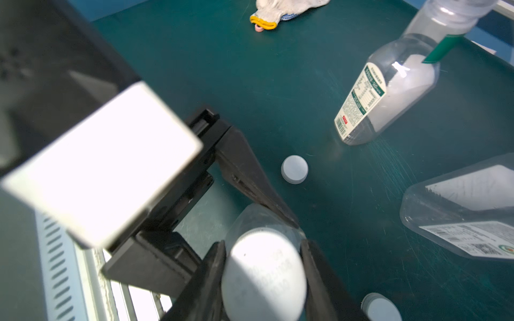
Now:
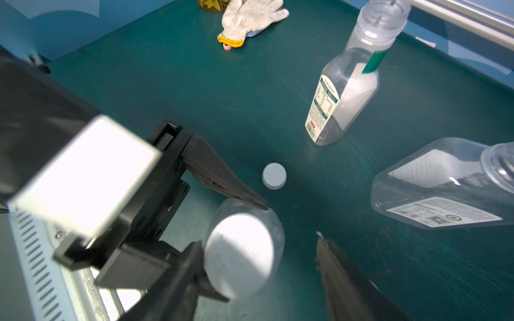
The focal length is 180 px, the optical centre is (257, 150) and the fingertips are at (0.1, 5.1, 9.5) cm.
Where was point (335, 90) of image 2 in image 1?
[383, 81]
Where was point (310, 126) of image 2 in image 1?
[341, 121]
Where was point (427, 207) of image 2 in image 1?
[476, 232]
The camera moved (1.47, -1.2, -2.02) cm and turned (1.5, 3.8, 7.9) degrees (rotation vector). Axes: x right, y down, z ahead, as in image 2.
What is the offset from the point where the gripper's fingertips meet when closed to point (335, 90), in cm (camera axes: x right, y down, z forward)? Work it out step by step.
Match in image 1: (383, 81)
Lens distortion: small
Corrected for the turn = (383, 81) rotated by (-1.5, -3.8, -7.9) degrees = (355, 74)
Parallax in x = 355 − 335 = 20 px
Pixels from centre = 355 − 257 = 98 px
Depth = (focal length × move right − pixels from centre × move ahead) / parallax = (180 × 1.47 − 98 × (-2.02)) / 20 = (264.6 − (-197.96)) / 20 = 462.56 / 20 = 23.1 cm
Right of the camera ≈ 10.1 cm
Down from the camera ≈ -7.1 cm
From the fingertips = (right, down, depth) − fingertips = (10.1, -7.1, 23.1) − (0.1, 5.1, 9.5) = (10.0, -12.2, 13.6) cm
Would the fingertips close on that exact spot? no
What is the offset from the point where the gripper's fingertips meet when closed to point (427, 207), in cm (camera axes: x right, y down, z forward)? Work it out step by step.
Match in image 1: (476, 232)
Lens distortion: small
Corrected for the turn = (476, 232) rotated by (-1.5, -3.8, -7.9) degrees = (459, 203)
Parallax in x = 459 − 427 = 32 px
Pixels from centre = 459 − 257 = 202 px
Depth = (focal length × move right − pixels from centre × move ahead) / parallax = (180 × 1.47 − 202 × (-2.02)) / 32 = (264.6 − (-408.04)) / 32 = 672.64 / 32 = 21.0 cm
Right of the camera ≈ 19.9 cm
Down from the camera ≈ 6.2 cm
From the fingertips = (right, down, depth) − fingertips = (19.9, 6.2, 21.0) − (0.1, 5.1, 9.5) = (19.8, 1.1, 11.5) cm
Would the fingertips close on that exact spot? no
